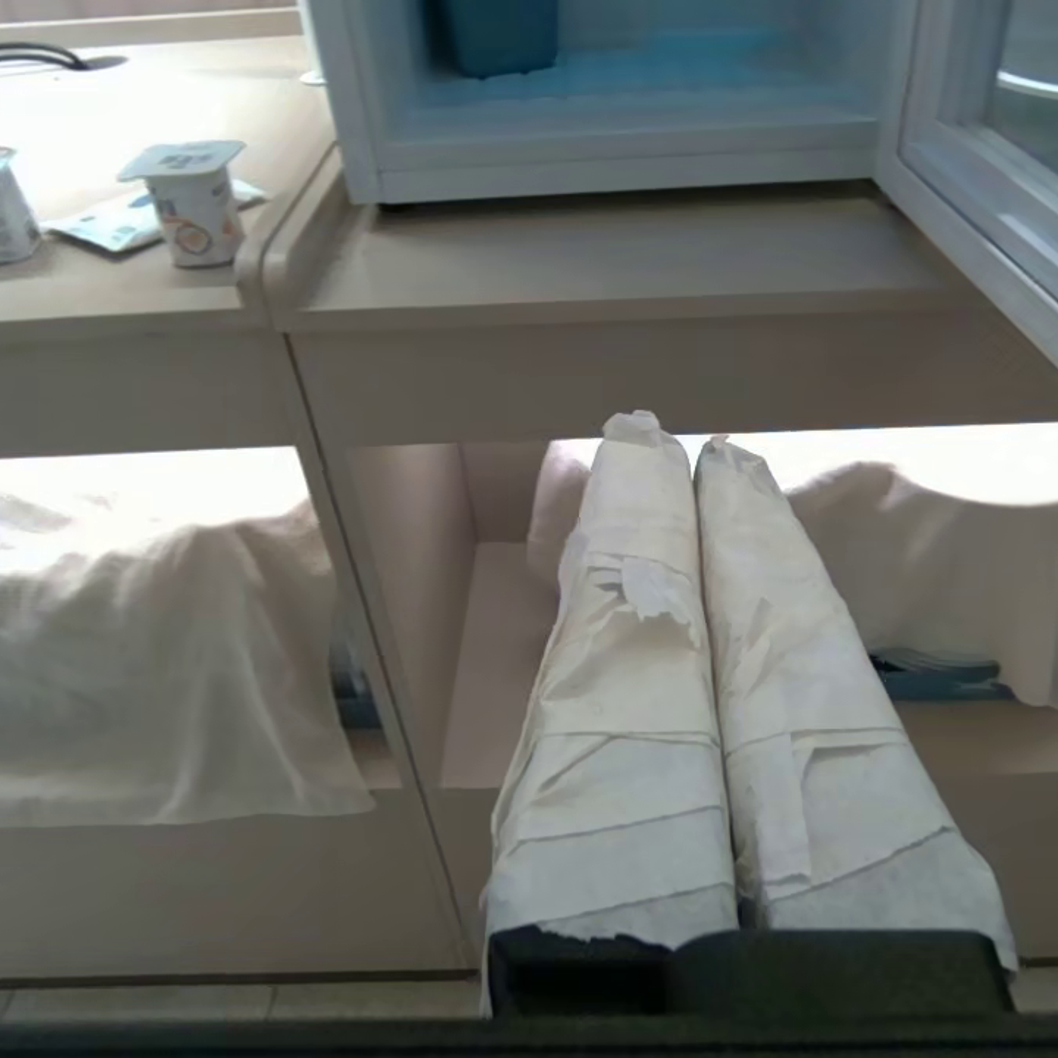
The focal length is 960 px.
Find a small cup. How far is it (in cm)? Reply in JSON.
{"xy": [181, 171], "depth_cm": 55.9}
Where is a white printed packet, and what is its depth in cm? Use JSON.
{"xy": [115, 225], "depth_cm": 63.5}
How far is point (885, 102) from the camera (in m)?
0.572
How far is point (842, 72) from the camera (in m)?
0.640
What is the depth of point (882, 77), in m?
0.581
